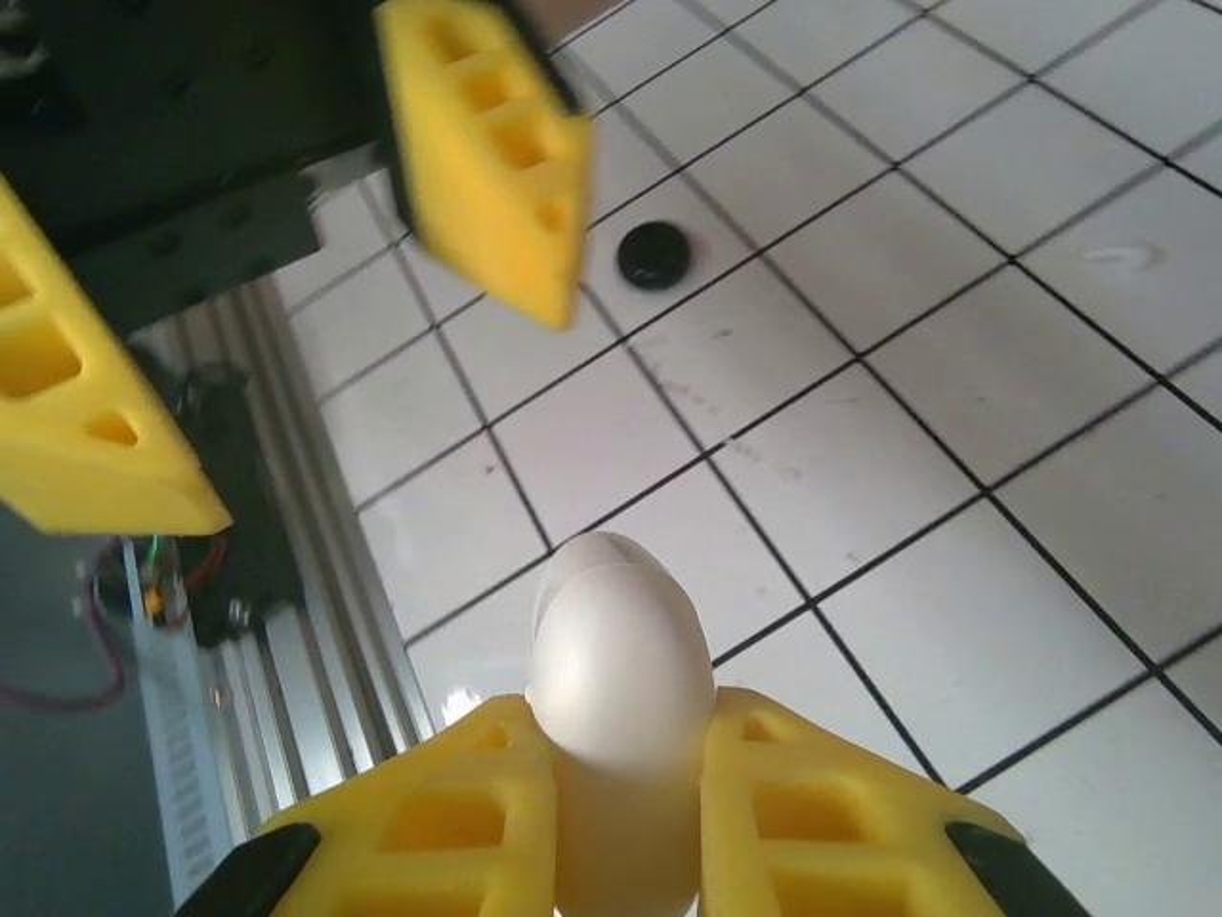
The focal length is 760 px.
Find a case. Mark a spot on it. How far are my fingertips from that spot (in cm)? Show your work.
Where the fingertips would meet: at (627, 744), depth ≈ 9.3 cm
Case: at (615, 650), depth ≈ 8.0 cm
Forward = object depth − fingertip depth = 8.0 − 9.3 = -1.3 cm
Right of the fingertips ≈ -0.2 cm
Down from the fingertips ≈ -1.5 cm
Total distance = √(forward² + right² + down²) = √((-1.3)² + (-0.2)² + (-1.5)²) = 2.0 cm
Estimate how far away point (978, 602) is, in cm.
34.1
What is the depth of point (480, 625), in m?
0.411
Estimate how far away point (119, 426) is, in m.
0.103
